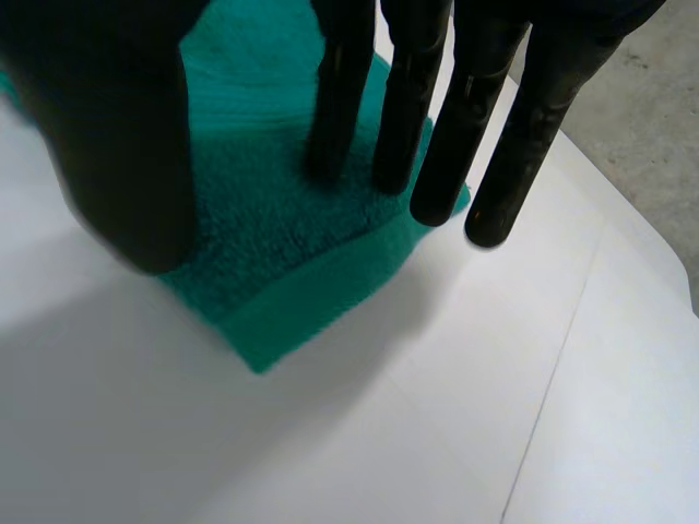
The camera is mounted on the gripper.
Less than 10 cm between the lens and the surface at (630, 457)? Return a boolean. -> false
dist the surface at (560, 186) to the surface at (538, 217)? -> It's about 10.7 cm.
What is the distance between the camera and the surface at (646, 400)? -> The camera is 24.4 cm from the surface at (646, 400).
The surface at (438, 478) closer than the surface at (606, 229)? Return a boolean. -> true
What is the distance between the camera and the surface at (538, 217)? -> 31.5 cm, roughly.
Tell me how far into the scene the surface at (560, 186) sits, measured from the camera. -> Close to 39.8 cm.
